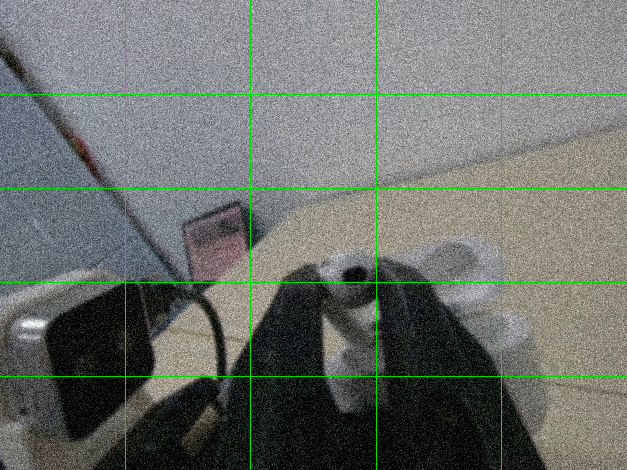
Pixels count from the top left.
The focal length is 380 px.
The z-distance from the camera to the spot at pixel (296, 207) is 91.9 cm.
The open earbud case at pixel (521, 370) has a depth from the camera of 9.0 cm.
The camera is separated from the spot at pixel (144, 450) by 11.2 cm.
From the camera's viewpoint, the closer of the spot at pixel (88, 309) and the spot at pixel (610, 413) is the spot at pixel (88, 309).
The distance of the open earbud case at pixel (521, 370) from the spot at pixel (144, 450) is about 10.6 cm.
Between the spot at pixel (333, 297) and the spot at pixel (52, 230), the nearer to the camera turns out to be the spot at pixel (333, 297).
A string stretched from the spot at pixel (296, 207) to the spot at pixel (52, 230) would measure 86.8 cm.
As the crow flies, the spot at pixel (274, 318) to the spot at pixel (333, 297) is 2.5 cm.
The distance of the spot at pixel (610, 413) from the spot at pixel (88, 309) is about 26.4 cm.
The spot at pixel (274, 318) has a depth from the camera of 7.4 cm.
